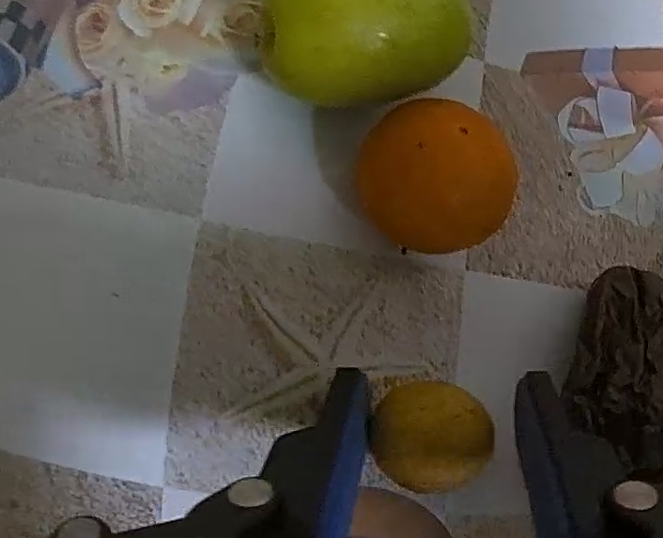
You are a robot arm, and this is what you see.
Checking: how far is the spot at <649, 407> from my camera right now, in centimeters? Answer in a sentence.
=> Relative to the camera, the spot at <649, 407> sits at a depth of 11.4 cm.
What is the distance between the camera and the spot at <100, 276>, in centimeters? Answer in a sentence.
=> The distance between the lens and the spot at <100, 276> is 12.6 cm.
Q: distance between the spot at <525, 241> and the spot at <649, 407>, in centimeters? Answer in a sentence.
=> The actual distance between the spot at <525, 241> and the spot at <649, 407> is close to 5.6 cm.
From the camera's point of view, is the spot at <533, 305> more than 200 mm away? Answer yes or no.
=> no
